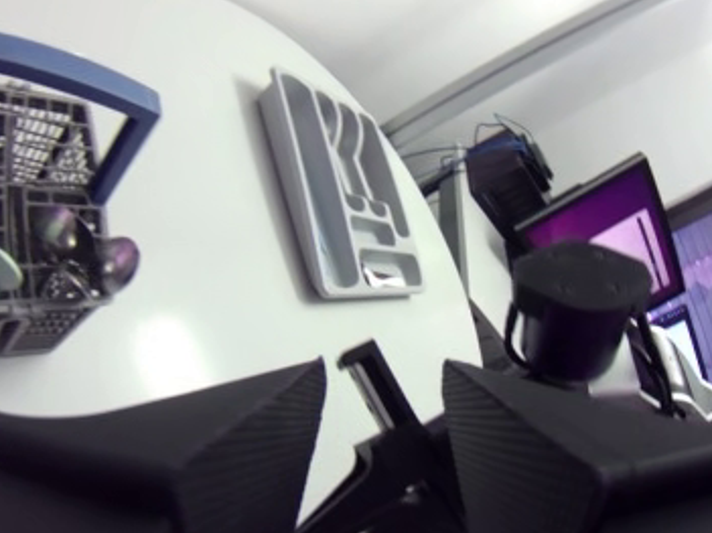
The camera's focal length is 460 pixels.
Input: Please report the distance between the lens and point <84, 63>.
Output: 16.2 cm
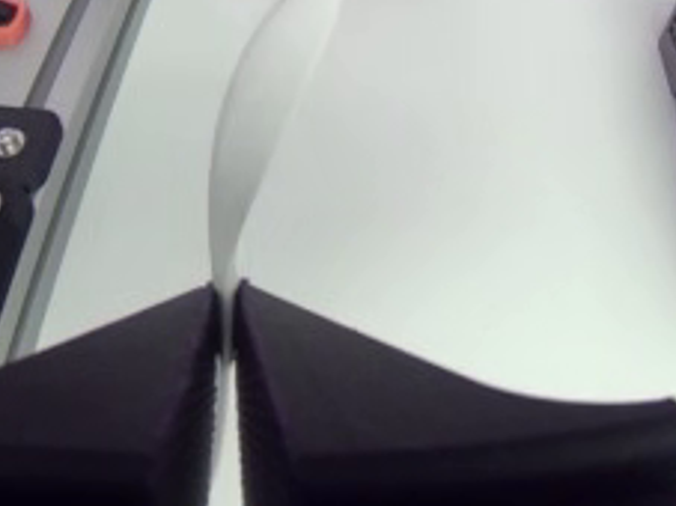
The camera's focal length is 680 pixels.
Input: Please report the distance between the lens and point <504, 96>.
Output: 33.6 cm
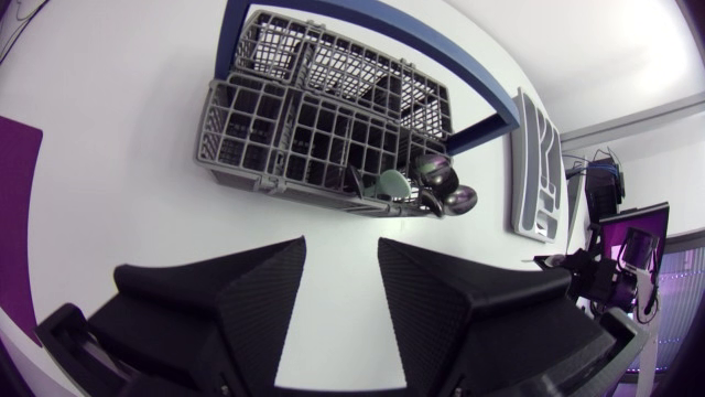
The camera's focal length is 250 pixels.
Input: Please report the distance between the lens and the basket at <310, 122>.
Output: 19.2 cm
